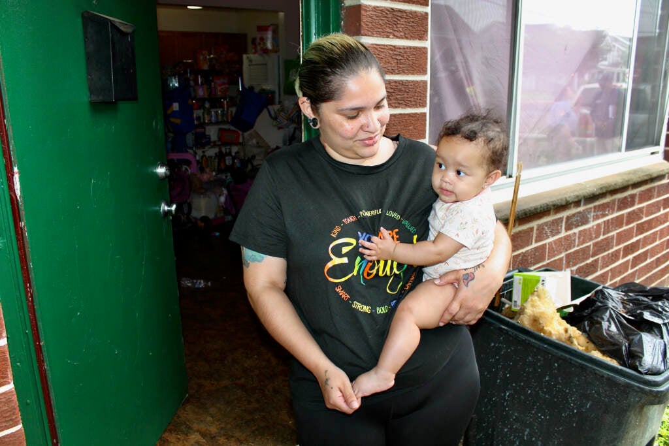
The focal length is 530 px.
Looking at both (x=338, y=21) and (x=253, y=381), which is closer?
(x=338, y=21)

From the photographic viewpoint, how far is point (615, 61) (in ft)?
12.9

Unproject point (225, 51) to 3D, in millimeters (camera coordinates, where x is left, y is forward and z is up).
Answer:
(1621, 7922, 2551)

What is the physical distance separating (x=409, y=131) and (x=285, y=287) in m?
1.07

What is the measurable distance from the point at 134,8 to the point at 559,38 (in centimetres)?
253

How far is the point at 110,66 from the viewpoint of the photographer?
2.03 meters

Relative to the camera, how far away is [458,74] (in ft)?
9.04

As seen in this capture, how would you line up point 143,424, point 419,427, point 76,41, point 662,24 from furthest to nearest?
point 662,24, point 143,424, point 76,41, point 419,427

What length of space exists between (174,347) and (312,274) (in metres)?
1.65

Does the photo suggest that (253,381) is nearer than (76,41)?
No

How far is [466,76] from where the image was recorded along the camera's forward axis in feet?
9.21

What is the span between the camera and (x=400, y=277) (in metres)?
1.63

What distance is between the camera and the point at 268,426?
9.76ft

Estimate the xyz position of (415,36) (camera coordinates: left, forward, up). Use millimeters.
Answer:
(-350, 2309, 811)

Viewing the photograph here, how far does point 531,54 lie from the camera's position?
316 cm

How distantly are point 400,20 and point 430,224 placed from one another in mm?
1034

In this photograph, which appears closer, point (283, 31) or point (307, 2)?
point (307, 2)

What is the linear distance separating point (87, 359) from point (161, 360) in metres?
0.71

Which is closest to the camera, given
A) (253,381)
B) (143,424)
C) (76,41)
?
(76,41)

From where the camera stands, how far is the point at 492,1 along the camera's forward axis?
9.30ft

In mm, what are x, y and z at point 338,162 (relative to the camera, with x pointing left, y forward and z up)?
(-13, 1565, 179)

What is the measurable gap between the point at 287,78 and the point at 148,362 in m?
5.65

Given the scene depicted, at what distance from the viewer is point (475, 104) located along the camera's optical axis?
2891 mm
